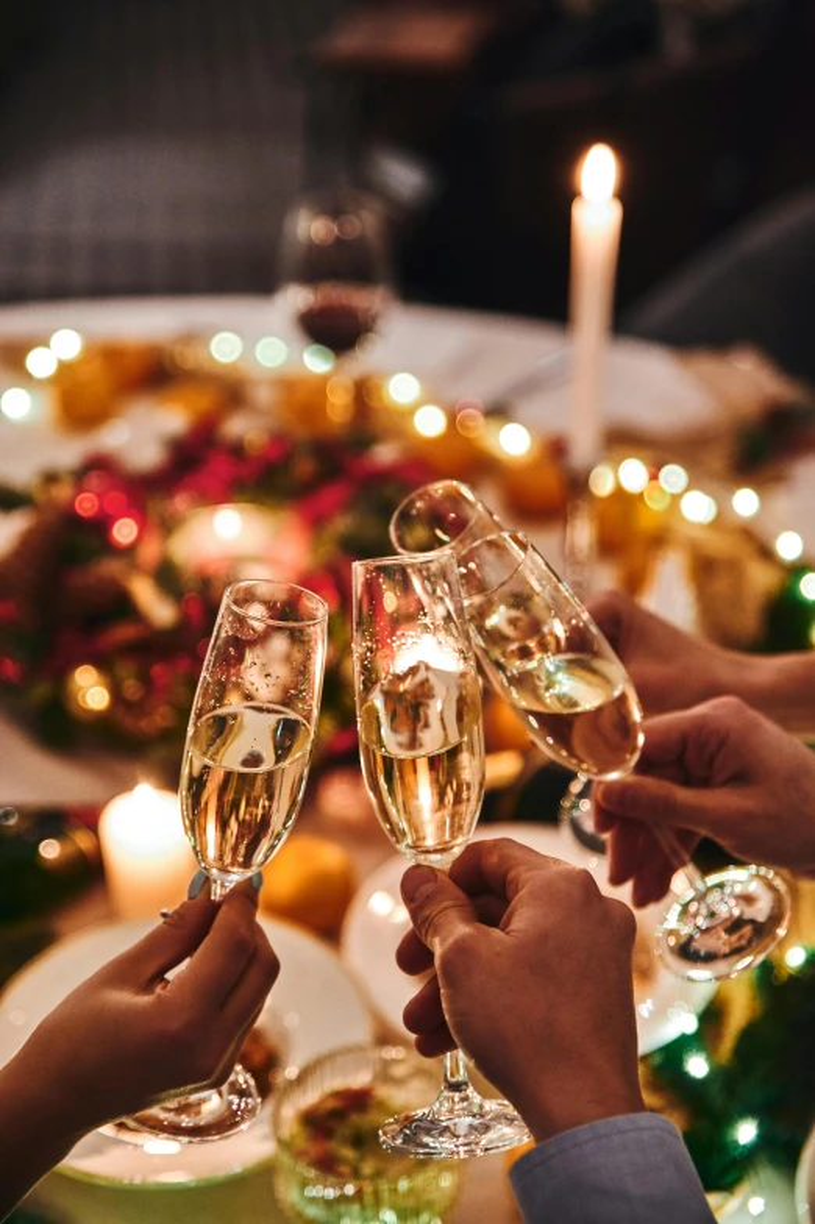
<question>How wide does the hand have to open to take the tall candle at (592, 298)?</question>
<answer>1.0 inches</answer>
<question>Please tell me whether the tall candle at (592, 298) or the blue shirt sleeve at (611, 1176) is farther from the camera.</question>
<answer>the tall candle</answer>
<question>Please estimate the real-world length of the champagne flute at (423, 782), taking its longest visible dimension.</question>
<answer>10.2 inches</answer>
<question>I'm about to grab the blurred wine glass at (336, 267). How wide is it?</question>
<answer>3.2 inches</answer>
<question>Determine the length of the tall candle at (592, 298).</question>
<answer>8.0 inches</answer>
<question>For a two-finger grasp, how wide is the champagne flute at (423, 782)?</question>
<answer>1.9 inches</answer>
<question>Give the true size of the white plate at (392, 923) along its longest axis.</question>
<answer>7.3 inches</answer>
